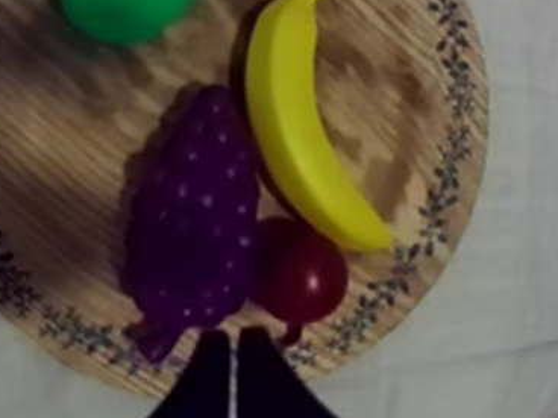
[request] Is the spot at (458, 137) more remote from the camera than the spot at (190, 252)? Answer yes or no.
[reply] yes
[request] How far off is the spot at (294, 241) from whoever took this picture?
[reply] 29.9 centimeters
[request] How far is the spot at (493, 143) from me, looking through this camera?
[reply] 37.0 centimeters
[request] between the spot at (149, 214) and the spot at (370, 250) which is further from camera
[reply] the spot at (370, 250)
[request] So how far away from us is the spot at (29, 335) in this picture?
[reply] 28.7 centimeters
